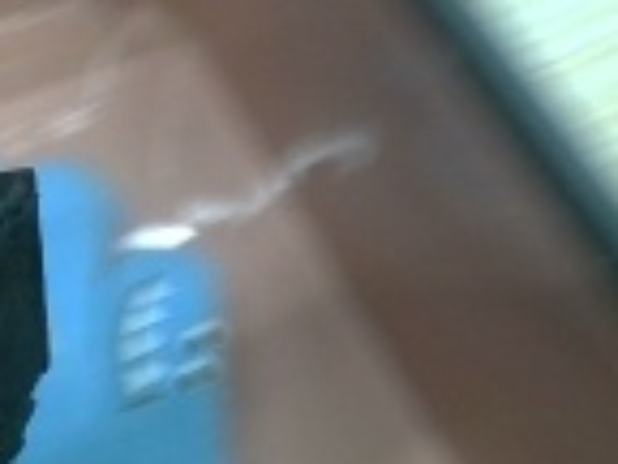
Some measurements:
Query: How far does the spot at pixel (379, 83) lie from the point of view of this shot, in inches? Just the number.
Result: 6.7
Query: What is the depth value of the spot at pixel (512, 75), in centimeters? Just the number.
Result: 14.4
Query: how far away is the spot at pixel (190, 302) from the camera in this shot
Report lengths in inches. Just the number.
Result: 7.4
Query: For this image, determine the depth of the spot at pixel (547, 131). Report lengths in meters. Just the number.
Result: 0.142
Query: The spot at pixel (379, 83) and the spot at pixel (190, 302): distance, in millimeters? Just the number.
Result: 58
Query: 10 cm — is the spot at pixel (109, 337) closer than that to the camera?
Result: No.
